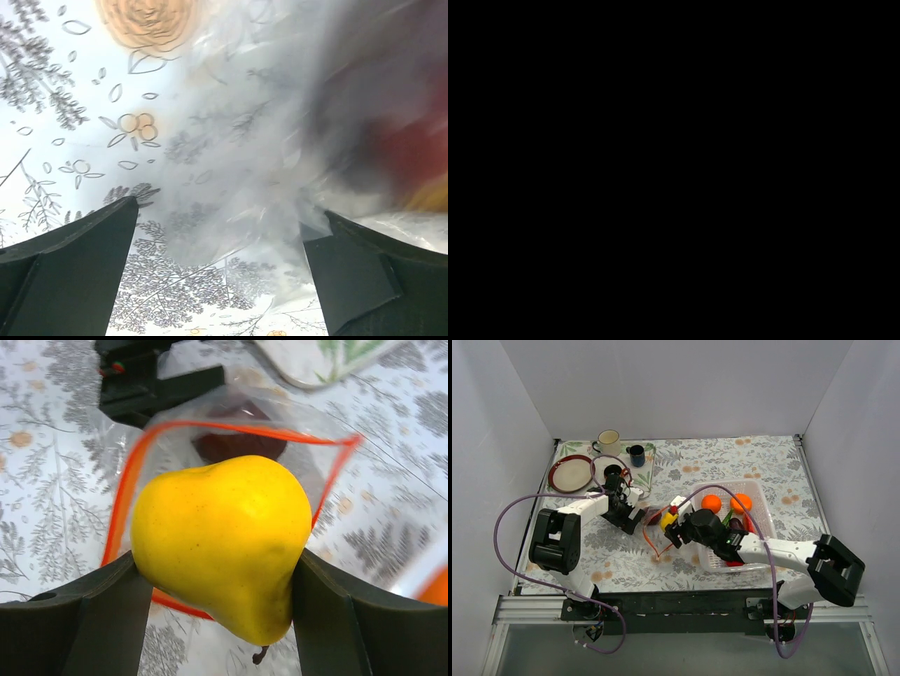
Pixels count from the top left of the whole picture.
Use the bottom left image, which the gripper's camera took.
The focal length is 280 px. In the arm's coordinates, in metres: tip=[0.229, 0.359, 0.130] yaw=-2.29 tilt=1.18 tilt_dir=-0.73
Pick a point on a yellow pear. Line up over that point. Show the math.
Yellow pear: pixel (220, 543)
Going straight down, the gripper lands at: (221, 546)
Offset right in the picture: about -0.003 m
Offset up in the picture: about -0.009 m
Picture right, in the arm's axes = (cos(yaw), sin(yaw)) = (cos(-2.29), sin(-2.29)) = (-0.659, -0.752)
Picture up, in the arm's axes = (-sin(yaw), cos(yaw)) = (0.752, -0.659)
Move = offset right * picture right + offset up * picture up = -0.003 * (-0.659, -0.752) + (-0.009) * (0.752, -0.659) = (-0.005, 0.008) m
Target = tip + move = (0.229, 0.359) + (-0.005, 0.008) = (0.224, 0.367) m
Distance to move = sqrt((-0.005)^2 + 0.008^2) = 0.009 m
Lined up to begin with (within 0.02 m)? 0.009 < 0.02, so yes
